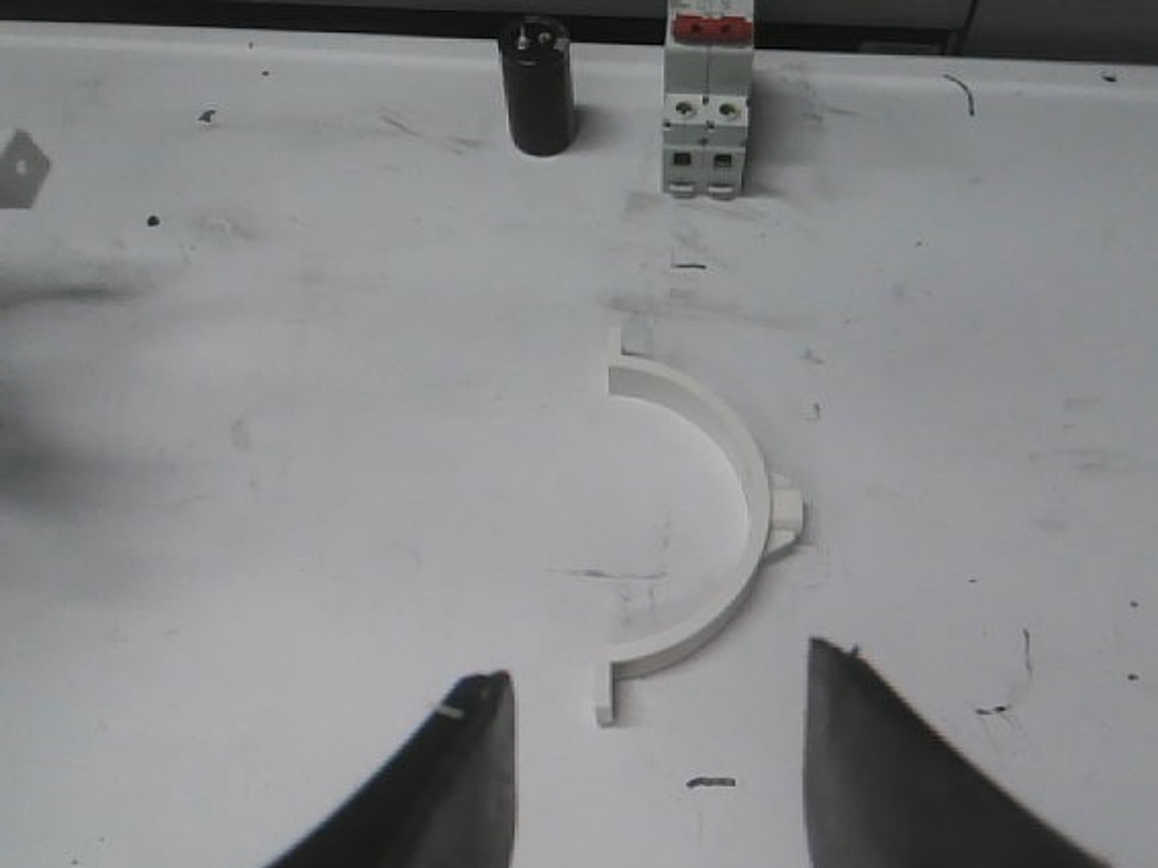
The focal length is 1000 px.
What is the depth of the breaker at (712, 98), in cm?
42.2
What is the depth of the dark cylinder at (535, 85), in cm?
43.1
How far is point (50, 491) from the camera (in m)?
0.379
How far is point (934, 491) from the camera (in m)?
0.382
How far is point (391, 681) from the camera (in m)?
0.346
